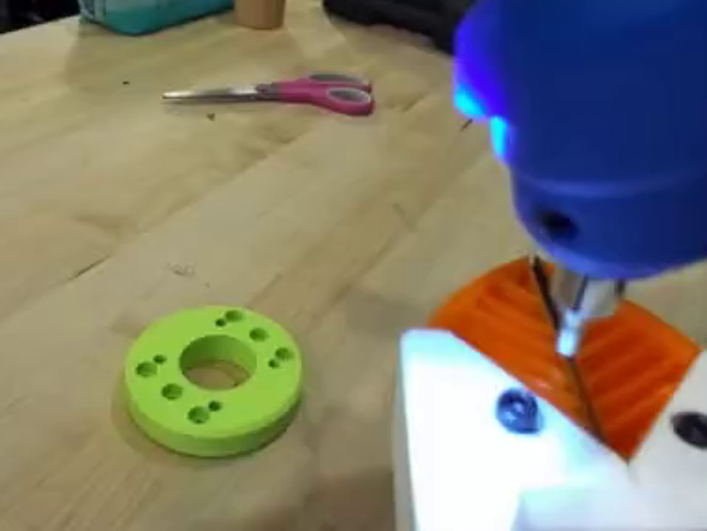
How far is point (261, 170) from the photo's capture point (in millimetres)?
538

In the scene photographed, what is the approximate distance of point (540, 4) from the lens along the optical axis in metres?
0.08

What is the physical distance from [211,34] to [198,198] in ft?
1.09

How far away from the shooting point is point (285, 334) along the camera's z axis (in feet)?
1.21

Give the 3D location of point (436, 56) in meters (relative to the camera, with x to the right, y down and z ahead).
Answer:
(0.100, -0.251, 0.808)

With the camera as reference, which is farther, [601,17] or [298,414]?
[298,414]

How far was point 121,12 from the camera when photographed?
691 millimetres

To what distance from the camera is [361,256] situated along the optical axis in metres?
0.47

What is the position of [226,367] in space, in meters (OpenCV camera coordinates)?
(-0.068, 0.055, 0.366)

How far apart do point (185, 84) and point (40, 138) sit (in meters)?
0.16

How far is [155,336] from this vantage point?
0.35 m

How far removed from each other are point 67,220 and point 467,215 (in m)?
0.29

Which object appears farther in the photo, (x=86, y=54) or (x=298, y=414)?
(x=86, y=54)

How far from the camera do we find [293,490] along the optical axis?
1.043 ft

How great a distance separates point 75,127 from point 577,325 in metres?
0.50

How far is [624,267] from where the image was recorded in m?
0.10

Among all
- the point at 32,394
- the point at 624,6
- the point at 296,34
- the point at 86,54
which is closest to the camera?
the point at 624,6

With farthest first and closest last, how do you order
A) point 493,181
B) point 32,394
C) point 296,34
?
point 296,34
point 493,181
point 32,394

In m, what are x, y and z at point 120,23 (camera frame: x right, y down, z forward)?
(-0.240, -0.250, 0.698)

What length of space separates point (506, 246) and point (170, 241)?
0.24 m

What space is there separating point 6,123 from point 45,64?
120mm

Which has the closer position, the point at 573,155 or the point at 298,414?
the point at 573,155

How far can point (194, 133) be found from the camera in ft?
1.87
